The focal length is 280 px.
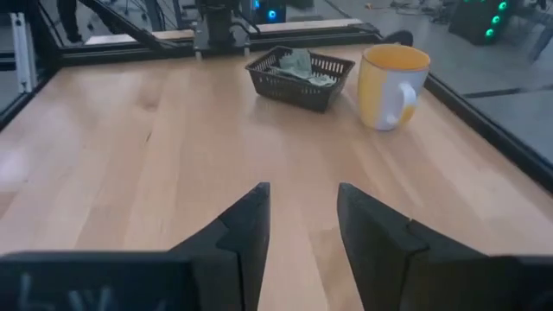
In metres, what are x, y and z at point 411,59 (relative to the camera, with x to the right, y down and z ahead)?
(0.191, -0.133, 0.388)

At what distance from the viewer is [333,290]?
0.25 metres

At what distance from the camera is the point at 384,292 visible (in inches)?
2.74

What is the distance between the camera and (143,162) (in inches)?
14.69

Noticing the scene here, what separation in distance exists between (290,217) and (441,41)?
3556 millimetres

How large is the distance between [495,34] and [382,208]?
12.653ft

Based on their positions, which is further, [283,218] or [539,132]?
[539,132]

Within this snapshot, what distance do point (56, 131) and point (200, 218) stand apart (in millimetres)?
304

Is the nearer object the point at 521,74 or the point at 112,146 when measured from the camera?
the point at 112,146

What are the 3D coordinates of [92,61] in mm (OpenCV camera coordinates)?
(-404, -206, 616)

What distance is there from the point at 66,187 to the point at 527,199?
546 mm

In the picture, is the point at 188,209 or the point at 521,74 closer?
the point at 188,209

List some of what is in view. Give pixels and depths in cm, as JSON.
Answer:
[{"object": "tray", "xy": [285, 86], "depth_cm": 45.3}]

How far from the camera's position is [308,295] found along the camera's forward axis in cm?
24.3

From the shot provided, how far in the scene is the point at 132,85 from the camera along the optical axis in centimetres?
54.0

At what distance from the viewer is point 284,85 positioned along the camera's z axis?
451mm

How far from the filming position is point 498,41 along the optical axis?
301.0cm

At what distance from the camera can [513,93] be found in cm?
221.5
